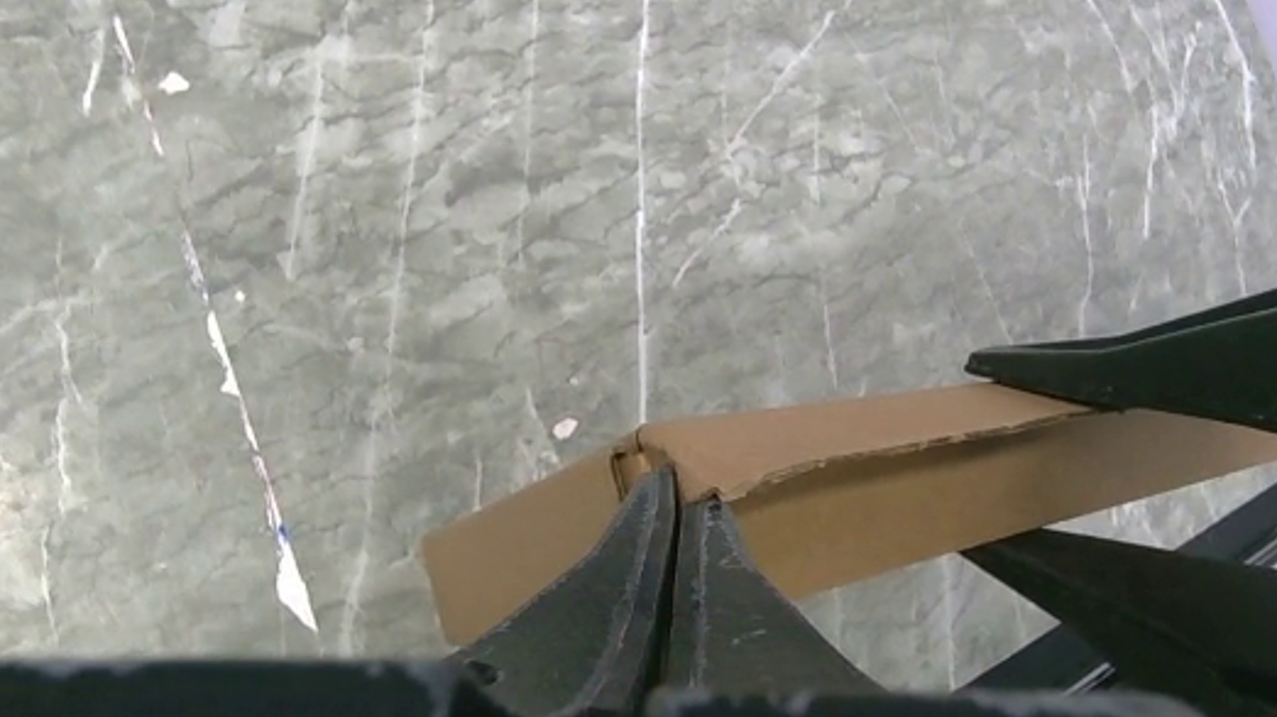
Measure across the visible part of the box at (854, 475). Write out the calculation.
Physical span ~ 3.3 cm
Endpoints: (844, 399), (867, 576)
Span in the image = sqrt((867 - 844)**2 + (576 - 399)**2) = 178 px
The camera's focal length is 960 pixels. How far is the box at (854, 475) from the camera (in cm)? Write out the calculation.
Depth = focal length * physical span / span in the image = 960 * 3.3 / 178 = 17.8 cm
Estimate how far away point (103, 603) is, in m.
0.224
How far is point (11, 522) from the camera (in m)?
0.219
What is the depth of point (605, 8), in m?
0.334
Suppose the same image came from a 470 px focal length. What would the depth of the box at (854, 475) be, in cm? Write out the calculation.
Depth = focal length * physical span / span in the image = 470 * 3.3 / 178 = 8.7 cm
